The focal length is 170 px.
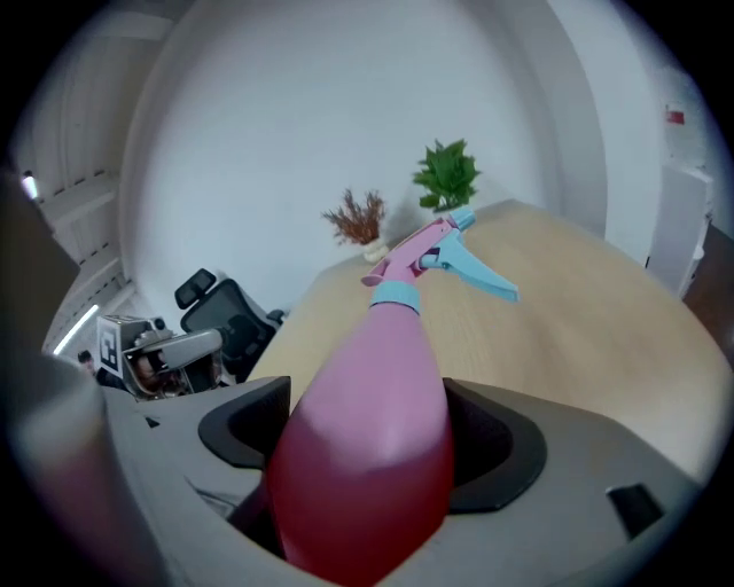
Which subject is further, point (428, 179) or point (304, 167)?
point (304, 167)

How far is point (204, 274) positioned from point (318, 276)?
3.714ft

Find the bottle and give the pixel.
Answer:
(377,401)

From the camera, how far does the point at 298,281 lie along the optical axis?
1236 millimetres

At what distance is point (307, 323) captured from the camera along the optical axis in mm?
653

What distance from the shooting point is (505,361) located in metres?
0.23

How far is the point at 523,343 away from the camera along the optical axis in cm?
23.7

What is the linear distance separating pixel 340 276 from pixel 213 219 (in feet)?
3.79

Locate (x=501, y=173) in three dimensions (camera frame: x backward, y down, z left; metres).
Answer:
(-0.607, -0.588, -0.662)

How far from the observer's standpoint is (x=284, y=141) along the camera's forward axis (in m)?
0.68

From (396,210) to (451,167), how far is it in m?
0.42

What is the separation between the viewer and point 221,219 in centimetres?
101.0

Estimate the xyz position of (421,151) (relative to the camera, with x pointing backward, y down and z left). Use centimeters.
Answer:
(-63.8, -65.2, -25.6)

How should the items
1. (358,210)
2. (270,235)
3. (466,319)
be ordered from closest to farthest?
(466,319) < (358,210) < (270,235)

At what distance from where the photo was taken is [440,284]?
0.47 metres

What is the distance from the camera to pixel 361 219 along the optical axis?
2.207 ft

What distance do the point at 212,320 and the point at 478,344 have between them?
1.84m

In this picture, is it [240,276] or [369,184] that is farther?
[240,276]
